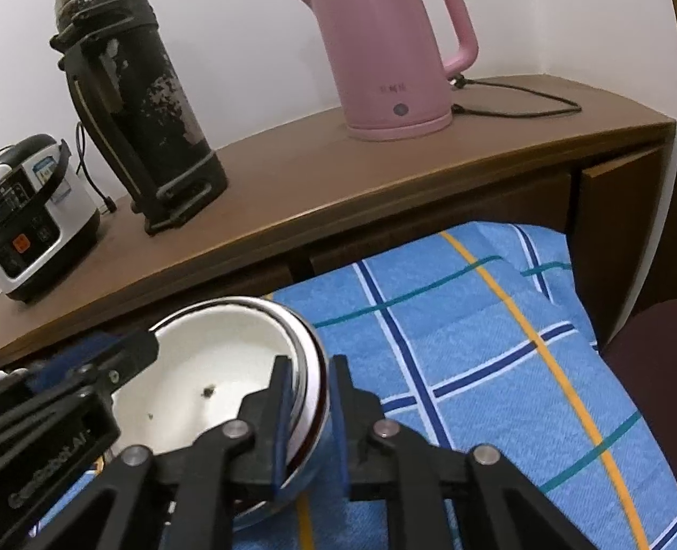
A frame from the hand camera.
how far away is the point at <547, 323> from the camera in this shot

It's roughly 178 millimetres from the lens.

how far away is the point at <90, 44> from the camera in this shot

It's roughly 185 millimetres from the lens.

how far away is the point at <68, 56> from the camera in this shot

It's roughly 181 millimetres from the lens.

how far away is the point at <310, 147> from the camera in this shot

It's roughly 408 millimetres from the lens.

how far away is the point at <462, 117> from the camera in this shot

It's roughly 375 millimetres from the lens.

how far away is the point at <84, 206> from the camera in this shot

It's roughly 360 millimetres from the lens.

